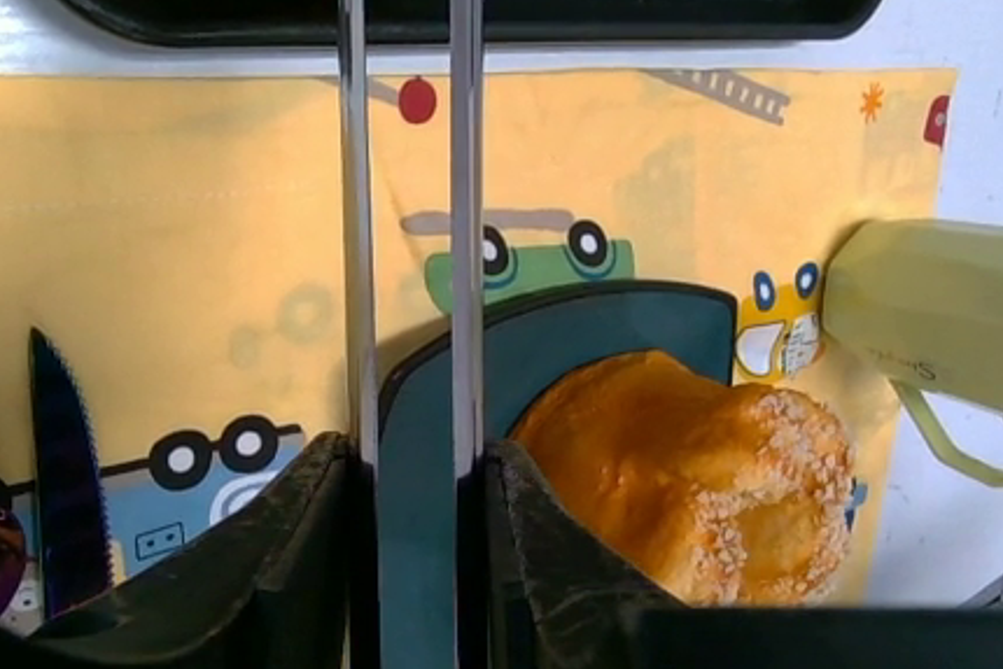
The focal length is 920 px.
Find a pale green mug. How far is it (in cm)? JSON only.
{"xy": [973, 325], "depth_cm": 37.9}
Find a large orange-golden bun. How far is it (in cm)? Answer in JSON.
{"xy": [693, 469], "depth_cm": 28.0}
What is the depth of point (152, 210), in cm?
23.9
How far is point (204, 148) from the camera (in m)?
0.243
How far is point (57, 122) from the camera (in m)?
0.219
